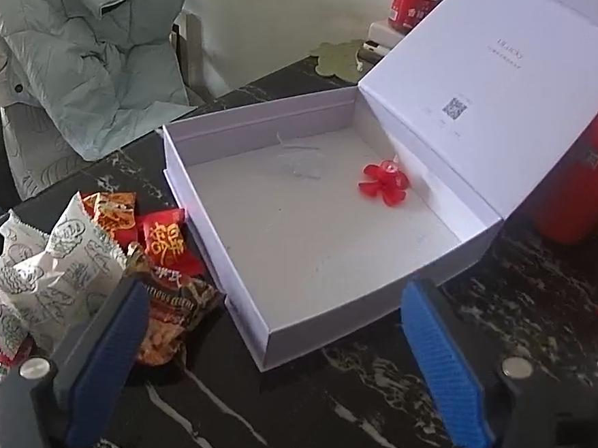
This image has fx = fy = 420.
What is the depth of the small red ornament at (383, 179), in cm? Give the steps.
Actual size ~ 4.6 cm
Edges: (363, 171), (405, 189)
Apparent size = sqrt((405 - 363)**2 + (189 - 171)**2) = 46 px
Distance = focal length * actual size / apparent size = 420 * 4.6 / 46 = 42.0 cm
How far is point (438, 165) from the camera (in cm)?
37.3
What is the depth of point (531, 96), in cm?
33.2
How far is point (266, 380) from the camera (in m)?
0.263
